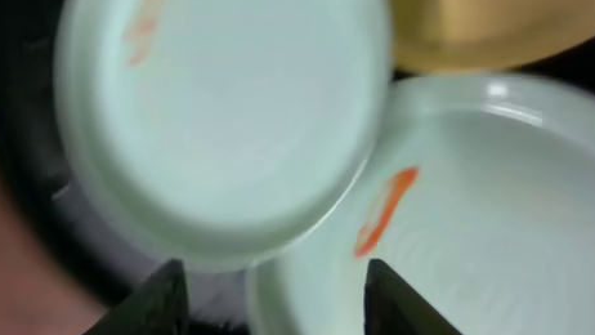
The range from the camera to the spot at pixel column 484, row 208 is 19.5 centimeters.
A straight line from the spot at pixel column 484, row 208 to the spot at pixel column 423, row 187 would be 2.8 centimeters long.
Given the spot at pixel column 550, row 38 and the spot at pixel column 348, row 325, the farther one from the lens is the spot at pixel column 348, row 325.
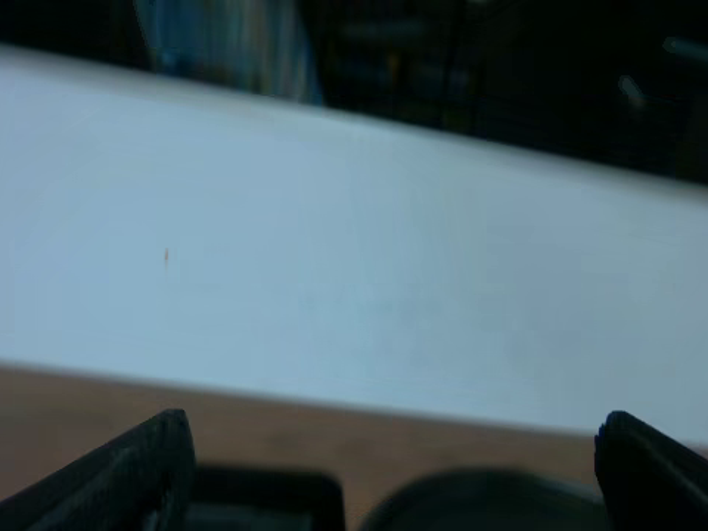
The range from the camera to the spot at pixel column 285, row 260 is 60.7 centimeters.
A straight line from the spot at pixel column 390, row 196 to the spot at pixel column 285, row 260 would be 15.2 centimeters long.
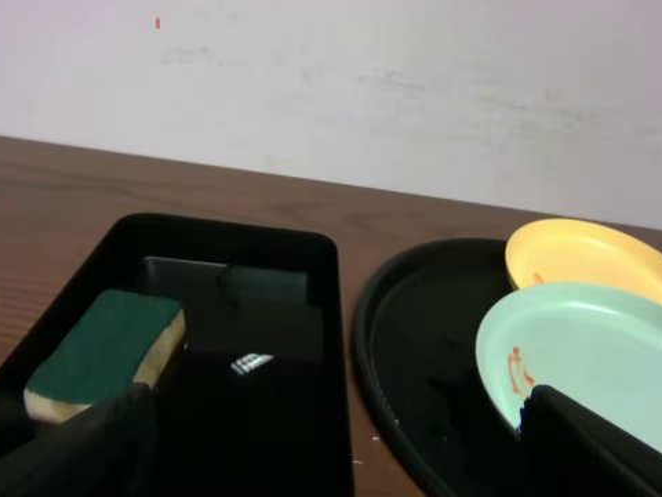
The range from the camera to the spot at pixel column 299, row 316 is 37.7 centimeters.
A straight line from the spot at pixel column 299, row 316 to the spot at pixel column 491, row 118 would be 38.8 centimeters long.
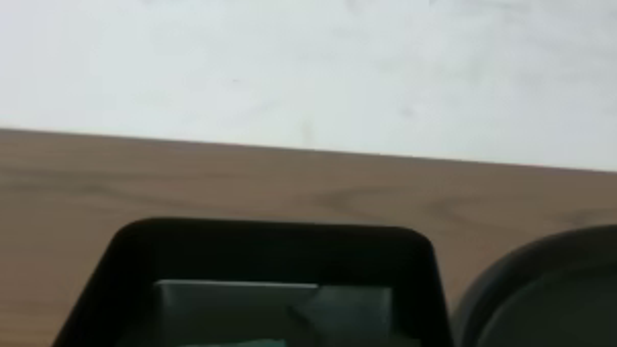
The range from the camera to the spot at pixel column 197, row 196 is 52.8 centimeters.
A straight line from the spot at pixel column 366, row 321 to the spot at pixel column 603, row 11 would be 33.9 centimeters long.
